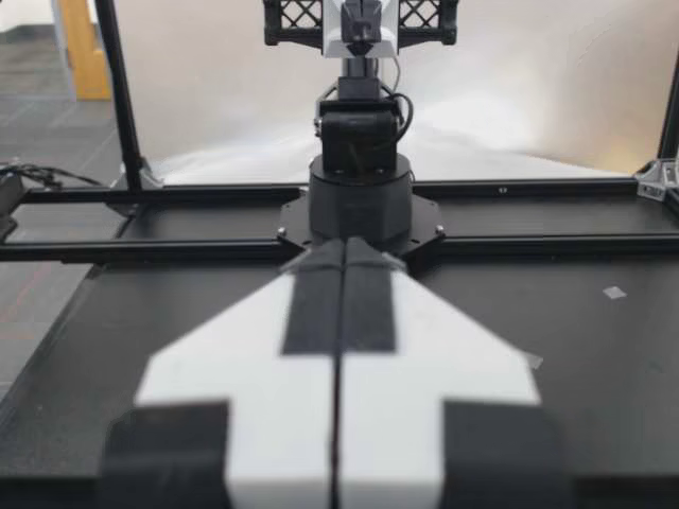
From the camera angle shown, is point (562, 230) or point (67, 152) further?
point (67, 152)

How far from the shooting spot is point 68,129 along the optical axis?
3.932 m

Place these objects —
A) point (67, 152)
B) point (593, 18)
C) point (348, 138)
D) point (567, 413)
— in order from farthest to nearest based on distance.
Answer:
point (67, 152) > point (593, 18) > point (348, 138) > point (567, 413)

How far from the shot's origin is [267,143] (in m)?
1.034

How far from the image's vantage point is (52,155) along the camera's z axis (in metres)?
3.527

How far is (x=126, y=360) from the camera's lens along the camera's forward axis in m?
0.650

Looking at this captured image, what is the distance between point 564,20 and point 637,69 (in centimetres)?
12.4

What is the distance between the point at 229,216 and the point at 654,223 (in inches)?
22.62

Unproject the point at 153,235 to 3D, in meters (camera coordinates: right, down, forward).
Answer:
(-0.246, -0.038, 0.909)

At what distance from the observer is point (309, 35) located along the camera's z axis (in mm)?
660

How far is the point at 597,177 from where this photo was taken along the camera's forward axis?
1018mm

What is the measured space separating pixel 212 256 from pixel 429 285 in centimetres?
26.8

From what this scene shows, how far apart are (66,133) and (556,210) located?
3529 millimetres

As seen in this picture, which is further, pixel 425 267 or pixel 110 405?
pixel 425 267

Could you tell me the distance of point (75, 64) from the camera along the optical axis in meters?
4.189

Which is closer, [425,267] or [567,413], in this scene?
[567,413]

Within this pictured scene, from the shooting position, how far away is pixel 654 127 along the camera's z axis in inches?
38.82

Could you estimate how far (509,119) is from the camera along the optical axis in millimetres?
1025

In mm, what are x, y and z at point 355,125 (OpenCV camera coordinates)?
(20, -144, 702)

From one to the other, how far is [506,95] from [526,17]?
4.49 inches

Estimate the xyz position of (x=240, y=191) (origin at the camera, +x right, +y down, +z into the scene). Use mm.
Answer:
(-143, -108, 1005)

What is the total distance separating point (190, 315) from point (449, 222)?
0.381 metres

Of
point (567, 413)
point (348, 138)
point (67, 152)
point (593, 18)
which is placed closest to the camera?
point (567, 413)
